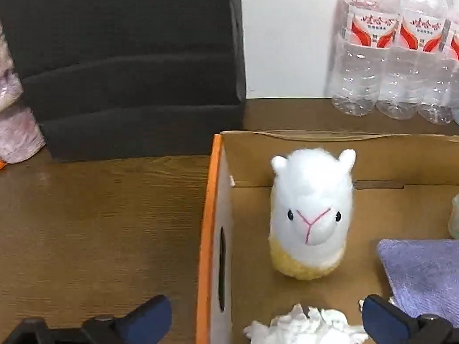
Input: Would the white alpaca plush sit on the left once the photo is rotated through 180 degrees? Return JSON.
Output: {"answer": "yes"}
Input: Which side of the white alpaca plush do I nudge, right or left, so it ends up farther from the middle of the image? Return JSON.
Output: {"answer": "left"}
Input: Scanning sideways across the image, starting from which edge, right or left, would the box @ column 407, row 178 turn up later? Return JSON.
Output: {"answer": "left"}
